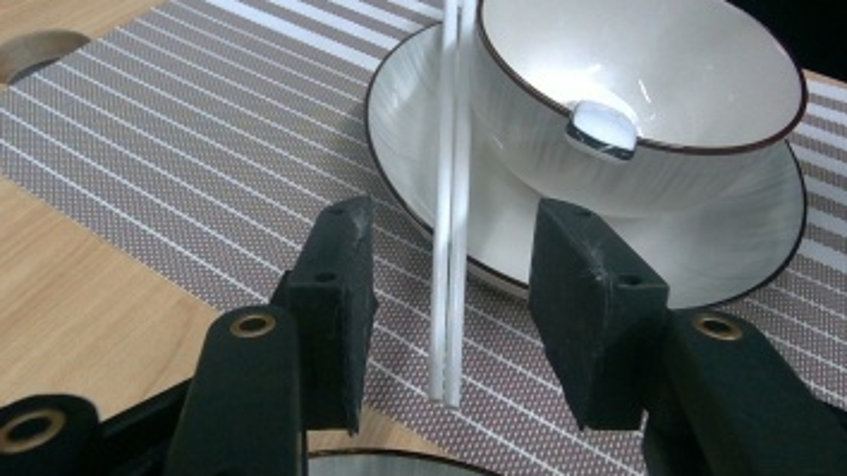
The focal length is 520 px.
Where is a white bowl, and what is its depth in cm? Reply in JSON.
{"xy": [601, 32], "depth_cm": 22.2}
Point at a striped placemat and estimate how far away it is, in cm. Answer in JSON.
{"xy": [183, 135], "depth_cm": 23.8}
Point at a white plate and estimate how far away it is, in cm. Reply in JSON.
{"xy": [718, 247], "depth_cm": 20.5}
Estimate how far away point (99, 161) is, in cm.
22.4
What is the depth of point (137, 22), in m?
0.290
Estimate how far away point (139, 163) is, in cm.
22.5
